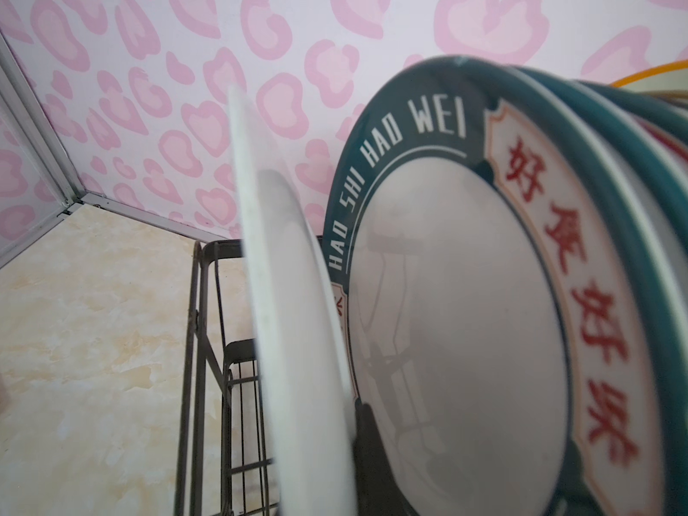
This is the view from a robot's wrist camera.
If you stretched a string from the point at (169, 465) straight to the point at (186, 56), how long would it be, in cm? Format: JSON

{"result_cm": 44.5}

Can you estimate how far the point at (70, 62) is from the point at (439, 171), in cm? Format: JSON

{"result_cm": 53.3}

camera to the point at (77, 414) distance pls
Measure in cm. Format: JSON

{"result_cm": 32.5}

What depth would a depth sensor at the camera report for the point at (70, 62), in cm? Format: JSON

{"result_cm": 38.2}

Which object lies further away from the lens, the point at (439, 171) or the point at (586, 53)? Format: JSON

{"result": "point at (586, 53)"}

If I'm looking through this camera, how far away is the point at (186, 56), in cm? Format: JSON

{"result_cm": 34.6}

